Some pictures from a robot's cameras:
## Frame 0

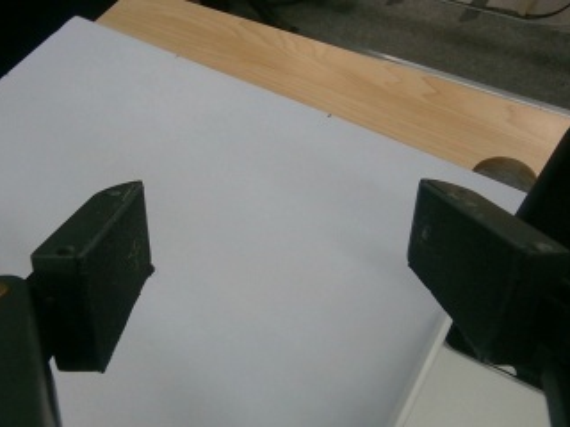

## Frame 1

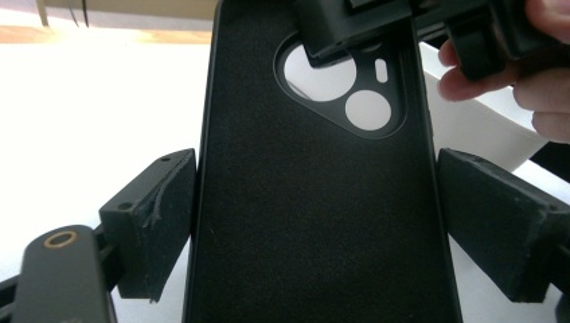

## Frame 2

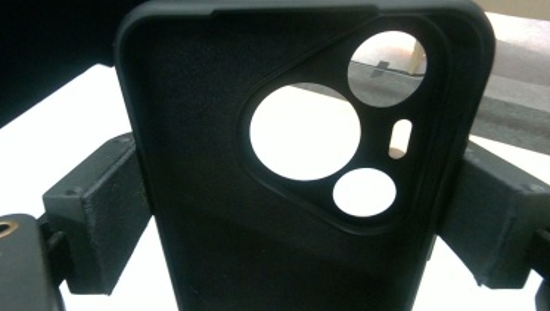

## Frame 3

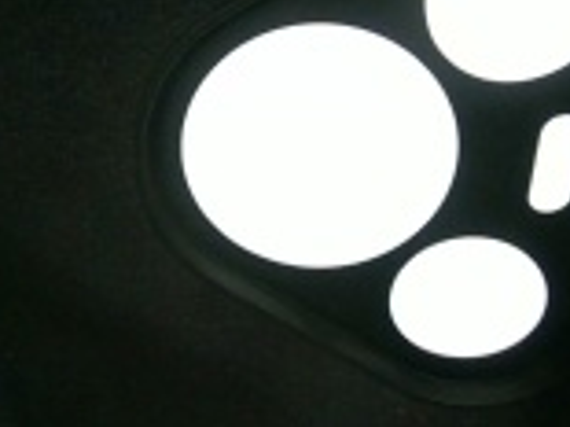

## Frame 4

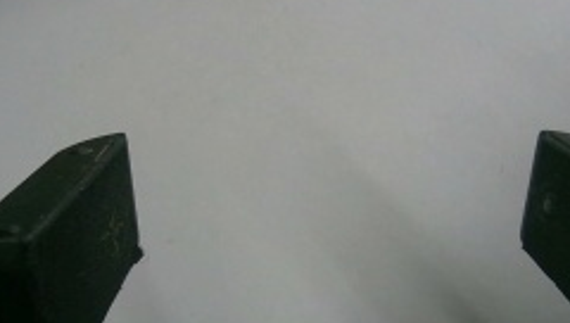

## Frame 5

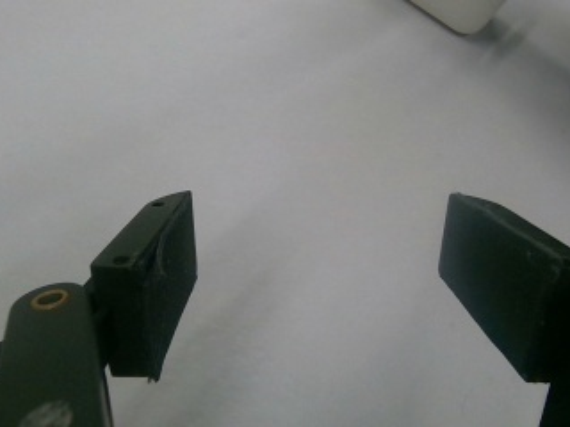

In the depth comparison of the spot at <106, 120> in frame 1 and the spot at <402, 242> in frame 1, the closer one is the spot at <402, 242> in frame 1.
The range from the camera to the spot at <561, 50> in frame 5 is 37cm.
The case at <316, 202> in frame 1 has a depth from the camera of 9cm.
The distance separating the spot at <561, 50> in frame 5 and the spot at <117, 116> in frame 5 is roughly 41cm.
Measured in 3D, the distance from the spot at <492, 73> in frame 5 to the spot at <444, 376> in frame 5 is 26cm.
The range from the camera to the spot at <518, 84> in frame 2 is 139cm.
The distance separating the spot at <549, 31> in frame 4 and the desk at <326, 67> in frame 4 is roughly 8cm.
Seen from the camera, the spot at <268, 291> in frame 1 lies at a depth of 8cm.
